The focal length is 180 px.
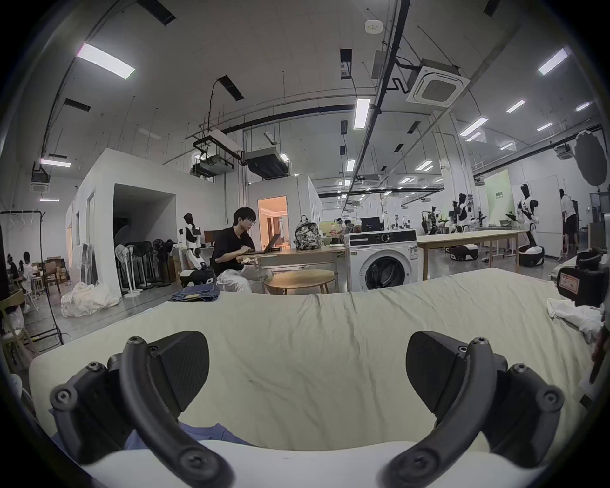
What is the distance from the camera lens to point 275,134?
654.7cm

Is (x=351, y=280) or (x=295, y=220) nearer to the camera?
(x=351, y=280)

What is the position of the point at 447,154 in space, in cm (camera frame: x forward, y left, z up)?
(474.6, -520.9, 331.7)

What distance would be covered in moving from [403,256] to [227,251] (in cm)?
160.8

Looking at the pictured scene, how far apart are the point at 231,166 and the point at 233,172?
37.2 centimetres

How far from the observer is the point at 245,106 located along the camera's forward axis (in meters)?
4.53

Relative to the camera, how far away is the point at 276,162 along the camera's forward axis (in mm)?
5308

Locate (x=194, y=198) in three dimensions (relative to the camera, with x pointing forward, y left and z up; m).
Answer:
(4.846, 3.440, 1.447)

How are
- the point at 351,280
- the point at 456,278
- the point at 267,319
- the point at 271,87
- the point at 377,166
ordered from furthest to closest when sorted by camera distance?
the point at 377,166
the point at 271,87
the point at 351,280
the point at 456,278
the point at 267,319

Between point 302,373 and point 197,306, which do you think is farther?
point 197,306

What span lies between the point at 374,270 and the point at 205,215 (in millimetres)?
5500

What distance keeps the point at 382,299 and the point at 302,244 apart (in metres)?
1.07

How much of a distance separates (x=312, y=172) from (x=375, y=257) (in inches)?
330.00

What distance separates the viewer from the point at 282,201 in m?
6.75

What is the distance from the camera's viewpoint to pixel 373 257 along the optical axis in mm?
1385

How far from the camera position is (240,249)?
175.7 centimetres

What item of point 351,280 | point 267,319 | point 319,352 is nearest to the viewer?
point 319,352

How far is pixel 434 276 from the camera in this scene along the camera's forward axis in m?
2.92

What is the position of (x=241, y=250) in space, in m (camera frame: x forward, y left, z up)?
(1.718, 0.628, -0.059)

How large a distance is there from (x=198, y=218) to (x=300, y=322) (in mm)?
5531

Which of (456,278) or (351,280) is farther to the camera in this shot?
(351,280)

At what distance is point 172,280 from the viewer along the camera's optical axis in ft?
12.31

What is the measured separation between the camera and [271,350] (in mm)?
434
